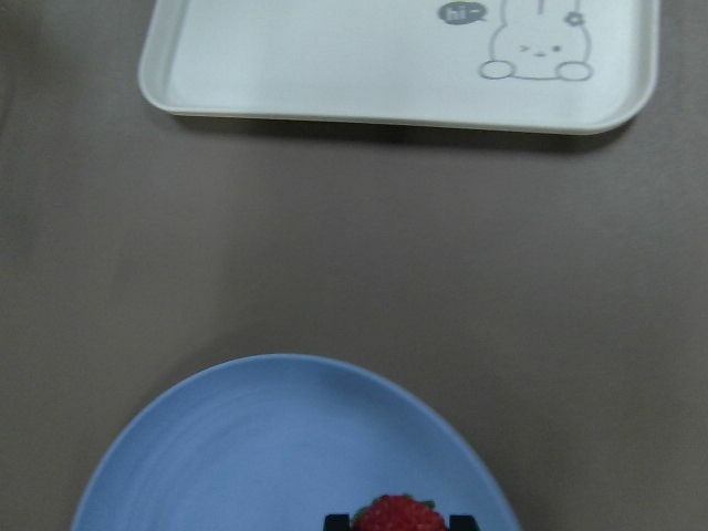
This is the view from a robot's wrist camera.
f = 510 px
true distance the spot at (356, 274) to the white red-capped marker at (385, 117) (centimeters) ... No white red-capped marker in this image.
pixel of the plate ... (288, 454)
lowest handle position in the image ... Not in this picture.
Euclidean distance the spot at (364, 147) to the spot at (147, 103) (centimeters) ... 15.7
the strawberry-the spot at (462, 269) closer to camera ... strawberry
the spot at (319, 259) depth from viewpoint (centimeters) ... 29.0
